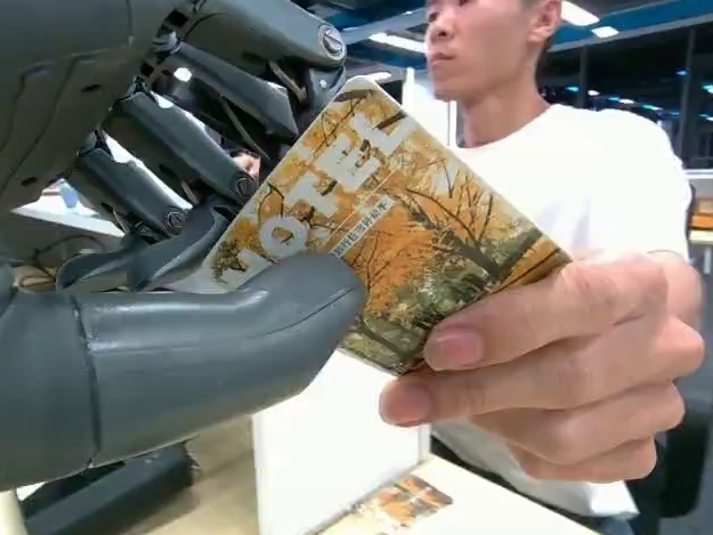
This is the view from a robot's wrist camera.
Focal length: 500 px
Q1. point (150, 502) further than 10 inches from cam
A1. Yes.

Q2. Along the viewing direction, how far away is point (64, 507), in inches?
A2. 14.7 inches.

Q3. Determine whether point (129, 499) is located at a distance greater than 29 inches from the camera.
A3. No.

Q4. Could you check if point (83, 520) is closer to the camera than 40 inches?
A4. Yes.

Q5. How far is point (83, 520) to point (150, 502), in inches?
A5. 2.2 inches.

